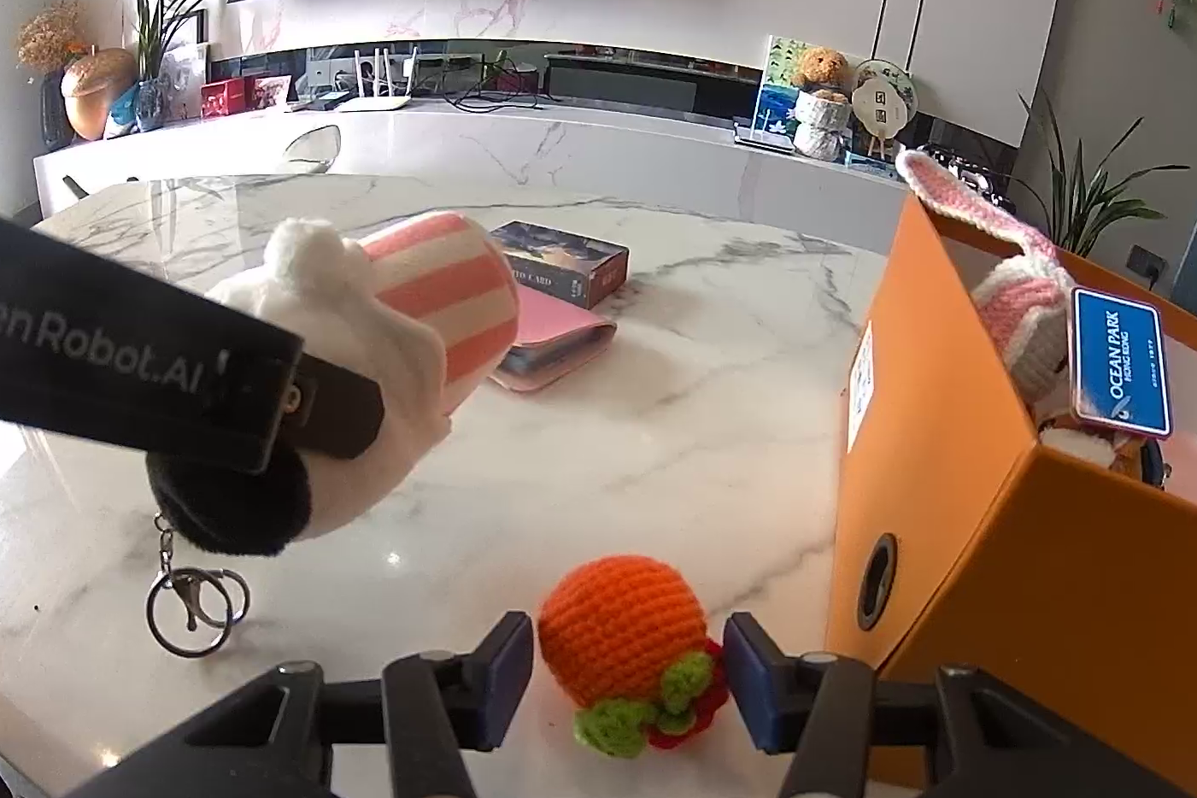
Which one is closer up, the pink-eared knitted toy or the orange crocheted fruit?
The orange crocheted fruit.
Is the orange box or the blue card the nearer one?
The orange box.
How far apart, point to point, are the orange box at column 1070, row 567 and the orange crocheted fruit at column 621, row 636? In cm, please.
9.2 cm.
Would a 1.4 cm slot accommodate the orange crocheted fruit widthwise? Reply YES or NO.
NO.
